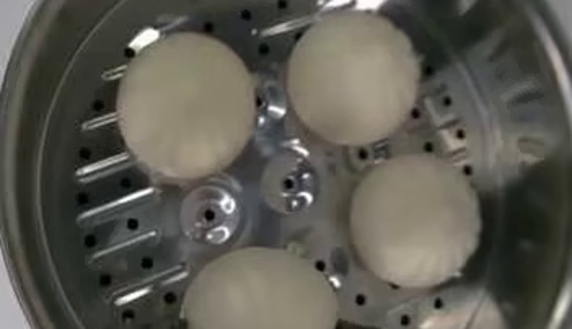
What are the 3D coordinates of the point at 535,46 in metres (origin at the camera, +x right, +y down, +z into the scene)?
(0.133, -0.063, 0.305)

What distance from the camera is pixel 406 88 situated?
1.003ft

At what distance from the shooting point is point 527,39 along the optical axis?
30.7 cm

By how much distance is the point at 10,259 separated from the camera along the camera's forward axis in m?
0.205

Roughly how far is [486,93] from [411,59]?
0.071 m

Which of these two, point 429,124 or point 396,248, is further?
point 429,124

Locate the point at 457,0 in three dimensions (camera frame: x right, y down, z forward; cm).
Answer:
(9.8, -9.4, 32.8)

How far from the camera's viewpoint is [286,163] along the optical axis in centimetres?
31.7

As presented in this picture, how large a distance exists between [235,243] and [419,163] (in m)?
0.114

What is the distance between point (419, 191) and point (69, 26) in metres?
0.201

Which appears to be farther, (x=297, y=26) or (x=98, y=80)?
(x=297, y=26)

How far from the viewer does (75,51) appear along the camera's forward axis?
0.287 m

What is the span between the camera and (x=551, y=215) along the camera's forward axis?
12.22 inches

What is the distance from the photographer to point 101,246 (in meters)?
0.281

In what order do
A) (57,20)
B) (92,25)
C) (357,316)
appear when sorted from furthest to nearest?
(357,316) > (92,25) > (57,20)

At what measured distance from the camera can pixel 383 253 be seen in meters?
0.302

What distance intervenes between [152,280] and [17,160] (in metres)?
0.102

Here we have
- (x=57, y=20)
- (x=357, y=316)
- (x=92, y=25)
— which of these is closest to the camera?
(x=57, y=20)

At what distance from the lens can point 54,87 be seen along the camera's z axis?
0.900 feet

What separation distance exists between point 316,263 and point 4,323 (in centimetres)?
25.7

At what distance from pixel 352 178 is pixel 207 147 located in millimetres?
96

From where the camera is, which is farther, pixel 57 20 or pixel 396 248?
pixel 396 248

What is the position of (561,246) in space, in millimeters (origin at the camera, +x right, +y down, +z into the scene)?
(147, 45, 296)
